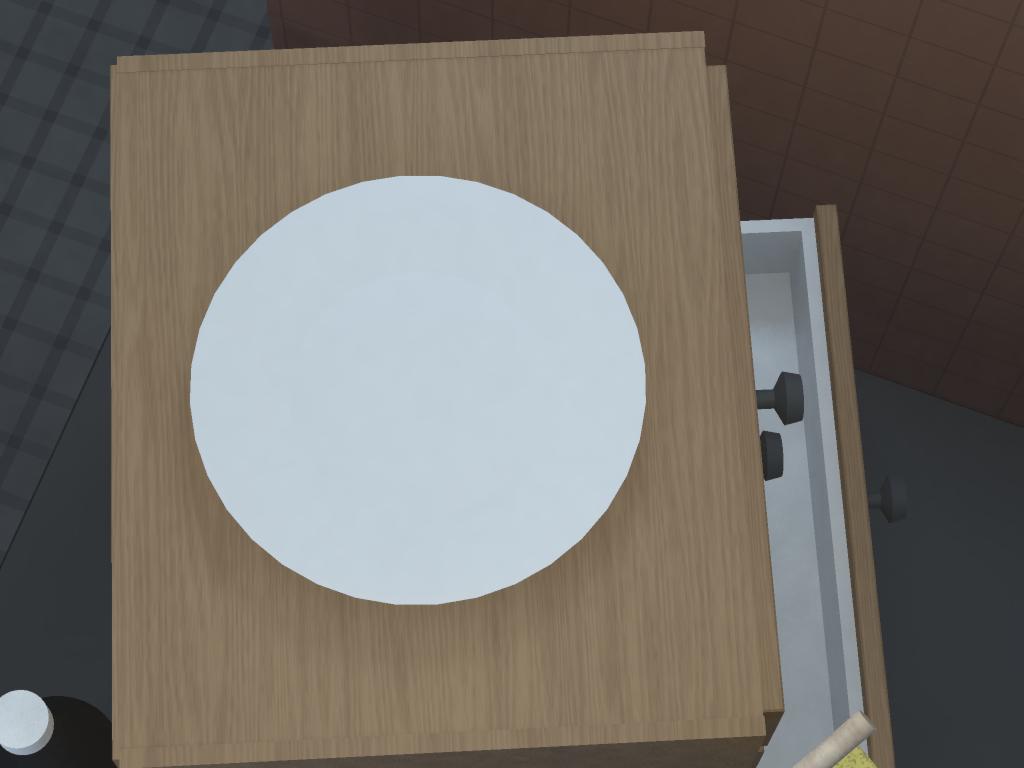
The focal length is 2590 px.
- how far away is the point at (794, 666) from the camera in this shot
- About 152 centimeters.
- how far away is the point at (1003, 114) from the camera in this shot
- About 161 centimeters.
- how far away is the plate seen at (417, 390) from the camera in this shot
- About 127 centimeters.
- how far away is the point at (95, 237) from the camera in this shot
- About 238 centimeters.
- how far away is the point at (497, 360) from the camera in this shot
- About 128 centimeters.
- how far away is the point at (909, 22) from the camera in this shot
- About 155 centimeters.
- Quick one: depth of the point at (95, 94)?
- About 243 centimeters.
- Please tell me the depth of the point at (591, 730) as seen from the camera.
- About 122 centimeters.
